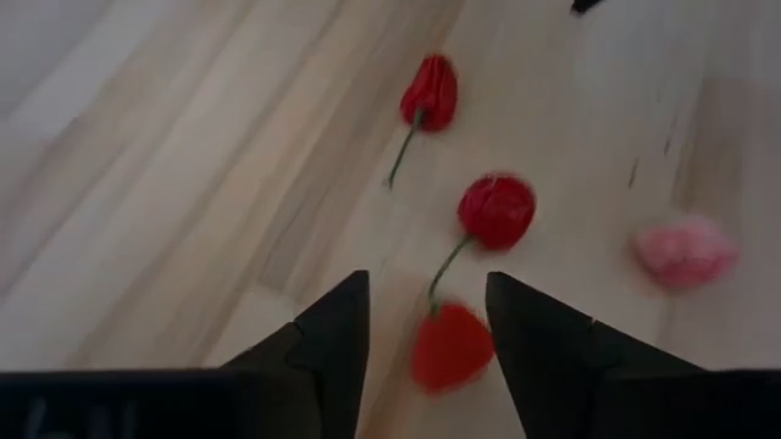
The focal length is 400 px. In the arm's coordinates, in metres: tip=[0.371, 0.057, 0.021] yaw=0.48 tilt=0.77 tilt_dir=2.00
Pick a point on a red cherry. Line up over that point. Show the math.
Red cherry: at (450, 348)
Spot straight below the gripper: (419, 313)
Error right in the image ≈ 0.007 m
Error up in the image ≈ -0.014 m
Image right, in the arm's axes = (cos(yaw), sin(yaw)) = (cos(0.48), sin(0.48)) = (0.887, 0.462)
Image up, in the arm's axes = (-sin(yaw), cos(yaw)) = (-0.462, 0.887)
Move = error right × image right + error up × image up = 0.007 × (0.887, 0.462) + (-0.014) × (-0.462, 0.887) = (0.013, -0.009) m
Goal = tip + move = (0.371, 0.057) + (0.013, -0.009) = (0.384, 0.048) m
Distance to move = √(0.013² + (-0.009)²) = 0.016 m
Lined up already (within 0.02 m)? 0.016 < 0.02, so yes
